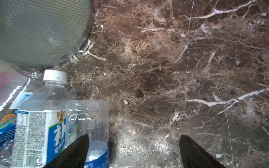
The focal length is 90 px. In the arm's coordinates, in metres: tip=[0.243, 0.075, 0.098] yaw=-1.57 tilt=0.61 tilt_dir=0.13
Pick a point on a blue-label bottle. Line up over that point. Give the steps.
Blue-label bottle: at (101, 161)
Where the gripper would land: (136, 121)
Offset right in the picture ~ -0.045 m
Offset up in the picture ~ -0.040 m
Picture right, in the arm's axes = (cos(yaw), sin(yaw)) = (cos(-1.57), sin(-1.57)) = (0.001, -1.000)
Picture up, in the arm's axes = (-sin(yaw), cos(yaw)) = (1.000, 0.001)
Move = offset right * picture right + offset up * picture up = -0.045 * (0.001, -1.000) + (-0.040) * (1.000, 0.001) = (-0.040, 0.045) m
Target = tip + move = (0.243, 0.075) + (-0.040, 0.045) = (0.203, 0.120) m
Distance to move = sqrt((-0.040)**2 + 0.045**2) = 0.060 m
Lined up before the move (within 0.02 m)? 0.060 >= 0.02, so no
